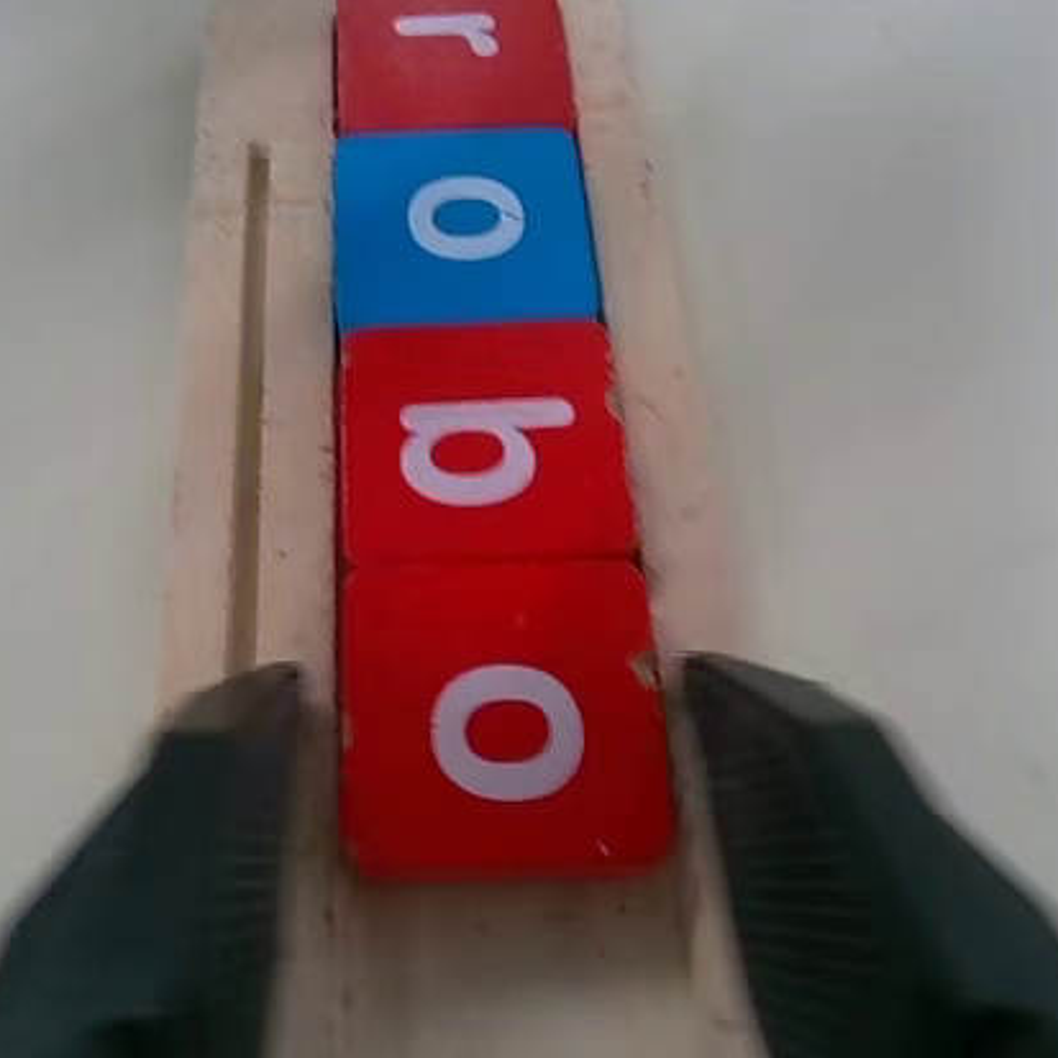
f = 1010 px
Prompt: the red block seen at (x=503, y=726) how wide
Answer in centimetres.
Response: I'd estimate 3.2cm.

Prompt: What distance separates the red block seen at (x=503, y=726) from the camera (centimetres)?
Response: About 10.1cm from the camera.

